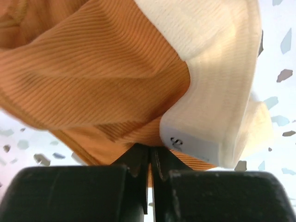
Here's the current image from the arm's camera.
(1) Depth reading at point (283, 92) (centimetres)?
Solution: ~14 cm
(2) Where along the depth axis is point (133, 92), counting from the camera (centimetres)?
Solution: ~10 cm
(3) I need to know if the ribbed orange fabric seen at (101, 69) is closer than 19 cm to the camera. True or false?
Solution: true
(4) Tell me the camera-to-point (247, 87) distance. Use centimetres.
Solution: ~9 cm
